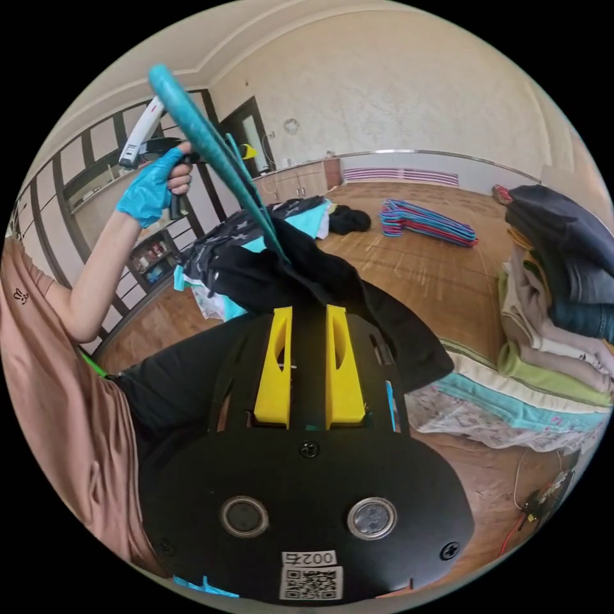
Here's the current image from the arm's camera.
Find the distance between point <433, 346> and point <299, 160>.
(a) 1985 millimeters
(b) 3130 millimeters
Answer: (b) 3130 millimeters
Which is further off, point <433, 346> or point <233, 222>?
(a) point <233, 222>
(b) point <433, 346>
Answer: (a) point <233, 222>
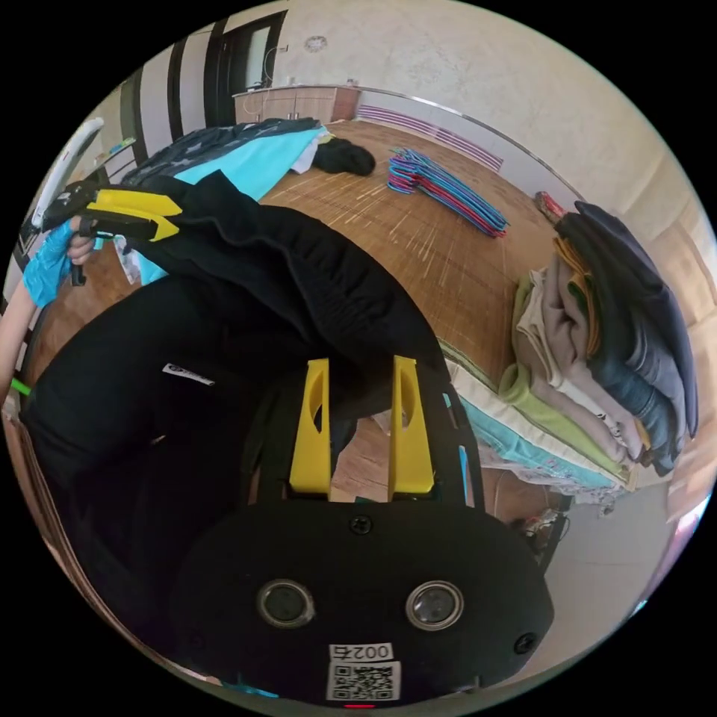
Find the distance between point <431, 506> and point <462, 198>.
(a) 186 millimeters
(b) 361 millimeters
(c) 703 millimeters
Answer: (c) 703 millimeters
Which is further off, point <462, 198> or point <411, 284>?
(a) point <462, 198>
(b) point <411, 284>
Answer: (a) point <462, 198>
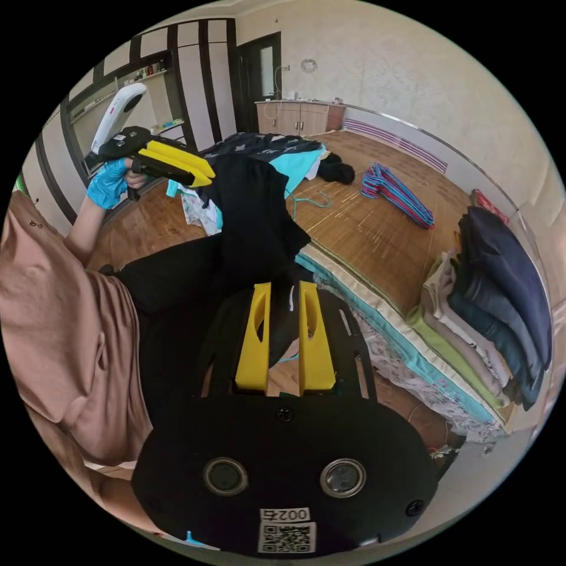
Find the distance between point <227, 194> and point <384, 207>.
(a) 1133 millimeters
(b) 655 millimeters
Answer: (b) 655 millimeters
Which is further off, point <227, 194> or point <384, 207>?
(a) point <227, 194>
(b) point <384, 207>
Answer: (b) point <384, 207>
